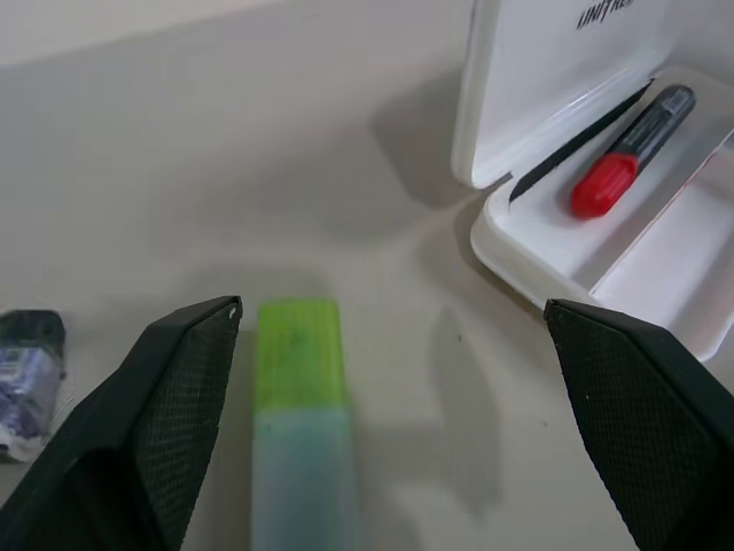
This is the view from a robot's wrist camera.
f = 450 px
**I want to know how far the highlighter at (299,390) is from the camera. A rough figure will do.**
About 119 mm.

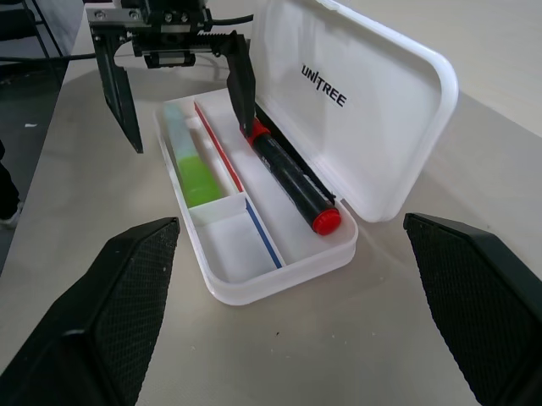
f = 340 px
**I want to know how far the thin wall at (223,149) is from the camera. A rough figure will do.**
About 230 mm.

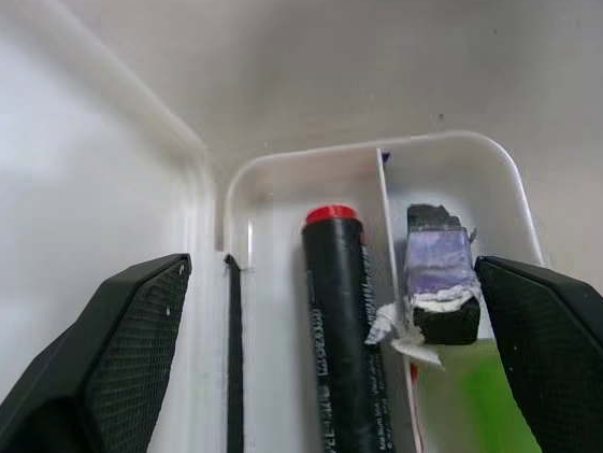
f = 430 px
**I want to know how far the spot at pixel (388,374) is from the camera. A rough figure will do.**
About 114 mm.

